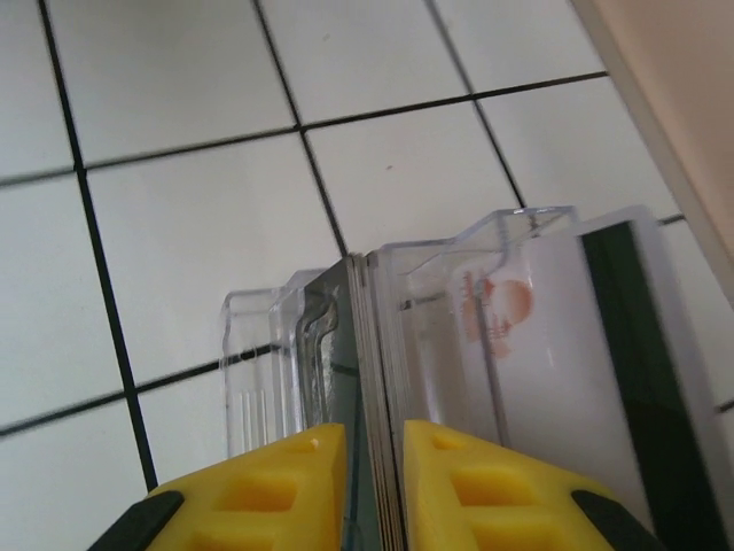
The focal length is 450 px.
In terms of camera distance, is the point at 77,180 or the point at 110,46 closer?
the point at 77,180

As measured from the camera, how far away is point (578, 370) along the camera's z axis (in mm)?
110

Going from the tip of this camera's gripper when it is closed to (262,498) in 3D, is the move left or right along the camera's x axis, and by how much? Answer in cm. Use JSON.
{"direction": "left", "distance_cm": 1.9}

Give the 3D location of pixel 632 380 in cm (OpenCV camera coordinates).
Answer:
(6.0, 2.3, 10.1)

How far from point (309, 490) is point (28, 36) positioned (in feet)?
0.82

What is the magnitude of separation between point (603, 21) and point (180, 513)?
0.35 meters

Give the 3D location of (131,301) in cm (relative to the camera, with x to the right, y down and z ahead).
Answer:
(-9.6, 0.9, 18.4)

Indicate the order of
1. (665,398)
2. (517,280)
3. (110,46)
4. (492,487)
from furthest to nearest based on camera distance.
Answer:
1. (110,46)
2. (517,280)
3. (665,398)
4. (492,487)

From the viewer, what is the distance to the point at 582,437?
0.11m

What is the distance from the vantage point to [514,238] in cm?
12.4

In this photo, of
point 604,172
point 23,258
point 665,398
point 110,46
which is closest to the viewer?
point 665,398

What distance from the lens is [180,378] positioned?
17.9 centimetres

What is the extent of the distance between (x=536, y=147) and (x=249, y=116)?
0.506 ft

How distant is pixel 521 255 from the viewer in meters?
0.12

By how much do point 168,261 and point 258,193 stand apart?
1.97 inches

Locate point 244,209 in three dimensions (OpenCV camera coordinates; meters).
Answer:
(-0.055, -0.032, 0.205)

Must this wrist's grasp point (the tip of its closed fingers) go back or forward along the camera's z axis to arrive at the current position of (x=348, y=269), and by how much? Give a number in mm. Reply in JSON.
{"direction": "forward", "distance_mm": 34}

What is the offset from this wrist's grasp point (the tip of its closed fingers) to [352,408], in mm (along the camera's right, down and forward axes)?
(-6, 0, 29)

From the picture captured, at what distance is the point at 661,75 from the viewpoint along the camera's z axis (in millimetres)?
278

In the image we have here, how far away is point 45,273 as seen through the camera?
0.590 ft

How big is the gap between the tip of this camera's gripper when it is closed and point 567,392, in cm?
5.1

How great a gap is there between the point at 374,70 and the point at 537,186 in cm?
10.7

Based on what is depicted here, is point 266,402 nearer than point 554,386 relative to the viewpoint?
No

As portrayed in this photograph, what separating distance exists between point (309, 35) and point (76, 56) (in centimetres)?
11.2

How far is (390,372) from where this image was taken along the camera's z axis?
119mm

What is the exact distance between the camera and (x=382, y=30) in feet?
0.82

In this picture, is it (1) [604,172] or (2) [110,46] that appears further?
(1) [604,172]
